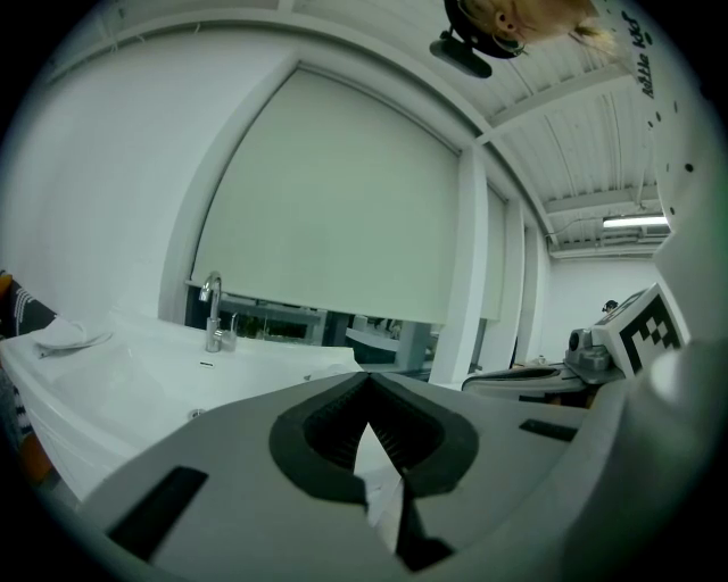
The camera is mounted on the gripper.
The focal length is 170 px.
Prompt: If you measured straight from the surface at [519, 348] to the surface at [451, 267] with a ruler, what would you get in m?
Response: approximately 2.074 m

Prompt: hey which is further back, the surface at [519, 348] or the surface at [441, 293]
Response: the surface at [519, 348]

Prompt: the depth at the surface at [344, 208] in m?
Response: approximately 0.819 m

